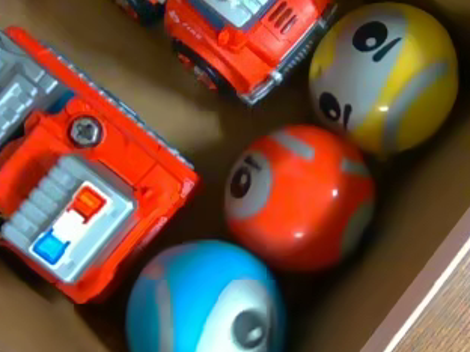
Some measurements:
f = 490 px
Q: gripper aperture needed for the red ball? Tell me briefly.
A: I'd estimate 5.6 centimeters.
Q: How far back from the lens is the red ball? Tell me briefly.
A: 18.0 centimeters from the camera.
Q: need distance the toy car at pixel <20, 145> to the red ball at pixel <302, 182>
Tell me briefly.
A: I get 9.4 centimeters.
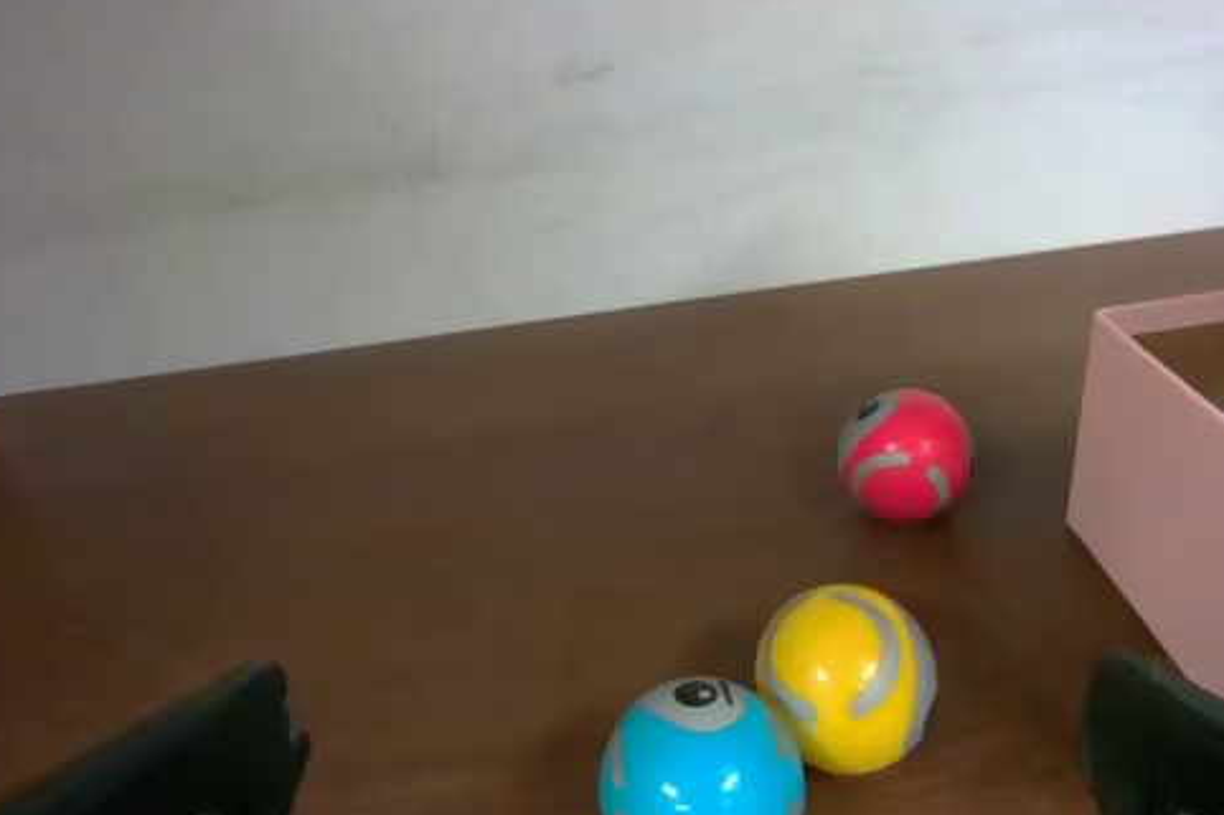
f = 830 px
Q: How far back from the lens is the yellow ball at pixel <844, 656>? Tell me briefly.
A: 24.8 centimeters from the camera.
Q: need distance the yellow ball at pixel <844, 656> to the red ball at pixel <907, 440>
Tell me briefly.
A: I get 12.6 centimeters.
